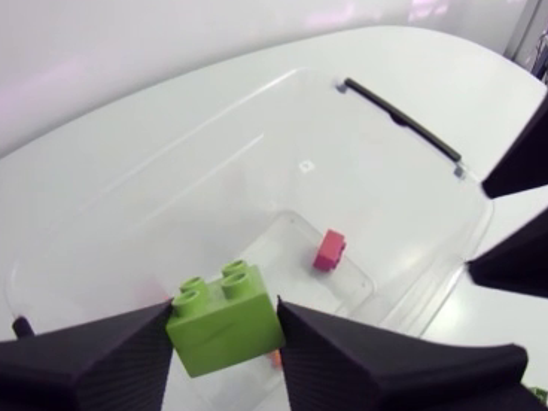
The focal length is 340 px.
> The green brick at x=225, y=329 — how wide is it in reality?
3cm
